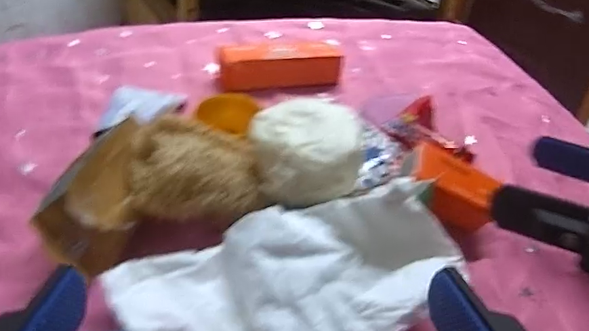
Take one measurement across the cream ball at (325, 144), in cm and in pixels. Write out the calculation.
Physical size ≈ 4.9 cm
Edge pixels: (256, 163), (364, 135)
Size in pixels = √((364 − 256)² + (163 − 135)²) = 112 px
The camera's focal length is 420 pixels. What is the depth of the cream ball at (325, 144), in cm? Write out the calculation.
Depth = focal length × physical size / size in pixels = 420 × 4.9 / 112 = 18.4 cm
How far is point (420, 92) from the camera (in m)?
0.319
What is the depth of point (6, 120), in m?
0.243
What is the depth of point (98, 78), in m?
0.288
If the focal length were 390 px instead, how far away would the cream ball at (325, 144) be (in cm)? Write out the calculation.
Depth = focal length × physical size / size in pixels = 390 × 4.9 / 112 = 17.1 cm
